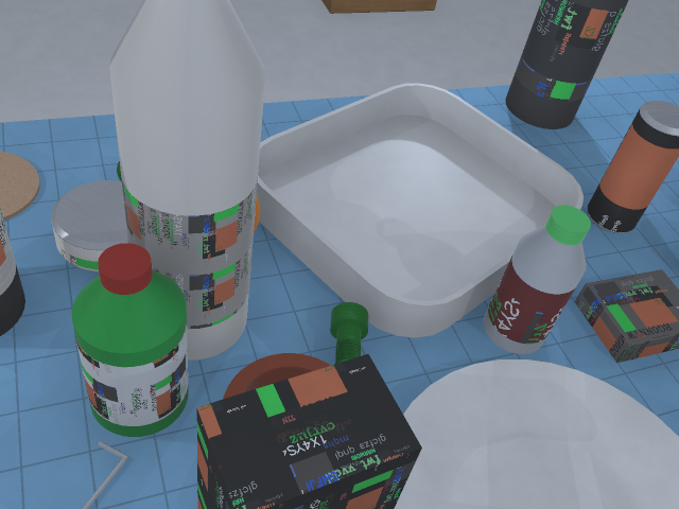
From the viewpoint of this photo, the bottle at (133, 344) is 0.423m away.
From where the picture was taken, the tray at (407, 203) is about 0.705m away.
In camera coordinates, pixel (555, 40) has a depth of 0.768m.
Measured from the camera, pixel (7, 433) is 0.484m away.
